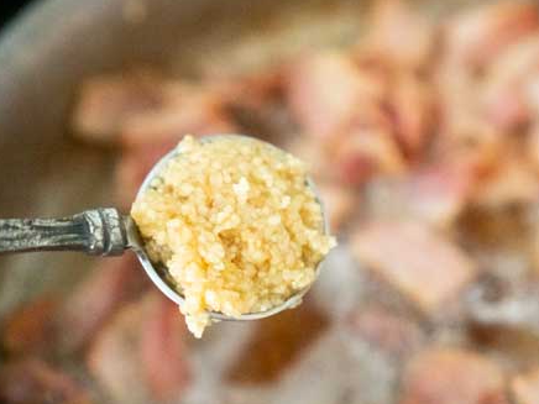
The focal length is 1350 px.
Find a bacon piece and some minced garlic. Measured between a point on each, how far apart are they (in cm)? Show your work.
Bacon piece: at (145, 110), depth ≈ 39.4 cm
Minced garlic: at (233, 227), depth ≈ 29.2 cm
Gap in the image plane ≈ 4.7 cm
Depth gap = 39.4 − 29.2 = 10.2 cm
Distance = √(gap in the image plane² + depth gap²) = √(4.7² + 10.2²) = 11.2 cm
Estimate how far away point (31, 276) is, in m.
0.377
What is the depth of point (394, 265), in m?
0.369
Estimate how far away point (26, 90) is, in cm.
37.9
